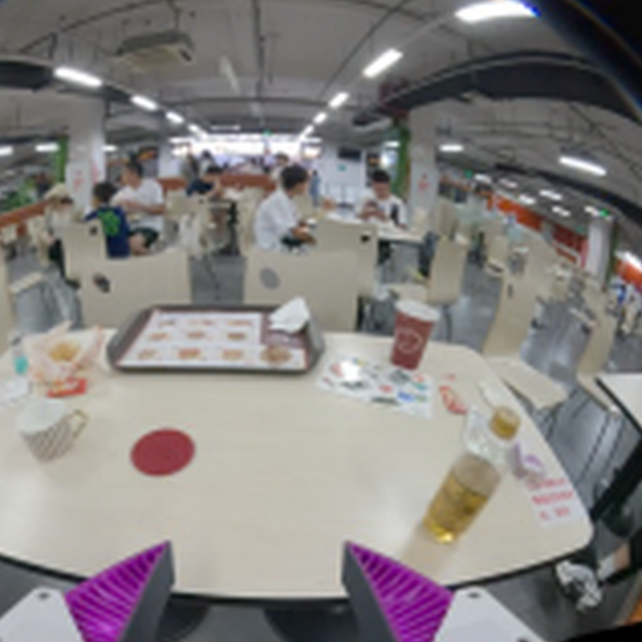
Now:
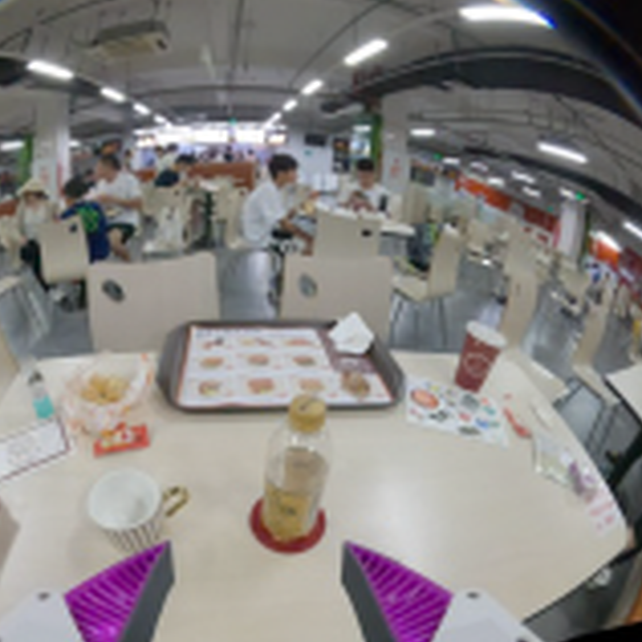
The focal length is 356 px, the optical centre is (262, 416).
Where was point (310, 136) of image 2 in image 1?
[344, 150]
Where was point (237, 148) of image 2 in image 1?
[271, 160]
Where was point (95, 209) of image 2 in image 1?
[116, 213]
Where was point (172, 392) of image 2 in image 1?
[116, 356]
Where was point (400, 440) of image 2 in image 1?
[299, 401]
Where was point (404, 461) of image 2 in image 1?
[294, 417]
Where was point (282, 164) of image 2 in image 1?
[297, 175]
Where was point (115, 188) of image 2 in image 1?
[140, 195]
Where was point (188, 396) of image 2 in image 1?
[128, 359]
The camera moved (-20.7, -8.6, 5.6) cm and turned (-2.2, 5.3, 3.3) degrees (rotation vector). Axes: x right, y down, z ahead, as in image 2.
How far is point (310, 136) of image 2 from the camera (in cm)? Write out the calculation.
In image 1: (344, 150)
Lens distortion: too large to triangulate
Estimated depth ≈ 540.4 cm
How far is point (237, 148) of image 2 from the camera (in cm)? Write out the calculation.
In image 1: (271, 160)
Lens distortion: too large to triangulate
Estimated depth ≈ 554.0 cm
